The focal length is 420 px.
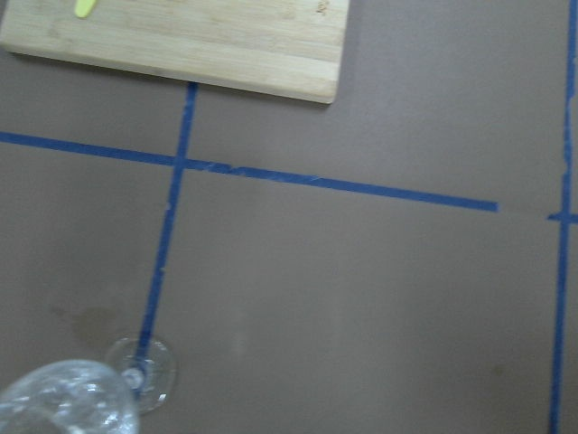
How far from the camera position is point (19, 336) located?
37.6cm

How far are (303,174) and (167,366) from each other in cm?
22.1

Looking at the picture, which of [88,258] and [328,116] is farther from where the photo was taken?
[328,116]

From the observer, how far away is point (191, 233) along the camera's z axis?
401 millimetres

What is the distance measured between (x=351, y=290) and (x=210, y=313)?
0.136 meters

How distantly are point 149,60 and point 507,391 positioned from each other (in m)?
0.470

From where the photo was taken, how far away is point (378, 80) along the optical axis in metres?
0.437

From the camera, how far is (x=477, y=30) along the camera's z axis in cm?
45.4

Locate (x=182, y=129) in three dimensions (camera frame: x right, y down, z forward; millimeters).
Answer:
(-106, -85, 414)

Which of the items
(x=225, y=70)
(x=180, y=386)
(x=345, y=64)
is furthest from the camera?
(x=345, y=64)

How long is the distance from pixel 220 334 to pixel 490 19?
17.28 inches

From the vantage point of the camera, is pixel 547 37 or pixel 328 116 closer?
pixel 328 116

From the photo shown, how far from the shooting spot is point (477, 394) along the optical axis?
0.398 meters

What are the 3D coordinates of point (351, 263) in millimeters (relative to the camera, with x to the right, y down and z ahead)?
(60, 47, 407)

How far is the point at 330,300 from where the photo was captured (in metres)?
0.401

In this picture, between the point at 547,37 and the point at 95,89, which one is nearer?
the point at 95,89

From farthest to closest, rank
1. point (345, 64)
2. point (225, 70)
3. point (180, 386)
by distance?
1. point (345, 64)
2. point (225, 70)
3. point (180, 386)

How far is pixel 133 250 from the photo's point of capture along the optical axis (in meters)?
0.394

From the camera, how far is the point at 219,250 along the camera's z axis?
0.400m

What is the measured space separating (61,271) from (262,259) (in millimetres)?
186

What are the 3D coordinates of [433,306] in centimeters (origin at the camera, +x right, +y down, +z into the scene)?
(14.0, 8.8, 40.7)

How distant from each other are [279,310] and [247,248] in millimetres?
66

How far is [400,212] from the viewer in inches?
16.47
